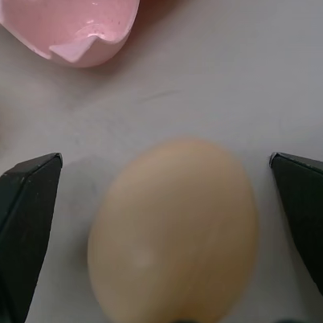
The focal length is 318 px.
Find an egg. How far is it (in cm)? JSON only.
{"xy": [173, 232], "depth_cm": 6.9}
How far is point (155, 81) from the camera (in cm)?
12.8
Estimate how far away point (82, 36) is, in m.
0.129
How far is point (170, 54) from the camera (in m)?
0.133
